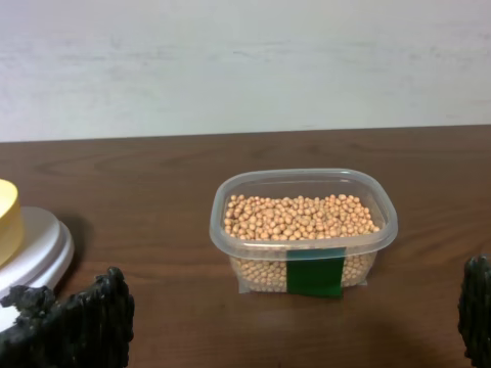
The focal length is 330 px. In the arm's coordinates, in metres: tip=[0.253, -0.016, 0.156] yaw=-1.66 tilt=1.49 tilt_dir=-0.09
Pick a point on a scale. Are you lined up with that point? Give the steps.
Scale: at (26, 259)
Where the gripper would land if it went straight down: below the image
Offset right in the image: about -0.231 m
Offset up in the image: about 0.149 m
Image right, in the arm's axes = (cos(yaw), sin(yaw)) = (cos(-1.66), sin(-1.66)) = (-0.089, -0.996)
Image up, in the arm's axes = (-sin(yaw), cos(yaw)) = (0.996, -0.089)
Move = offset right * image right + offset up * image up = -0.231 * (-0.089, -0.996) + 0.149 * (0.996, -0.089) = (0.169, 0.217) m
Target = tip + move = (0.253, -0.016) + (0.169, 0.217) = (0.422, 0.201) m
Distance to move = sqrt(0.169^2 + 0.217^2) = 0.275 m
Lined up (within 0.02 m)? 0.275 >= 0.02, so no
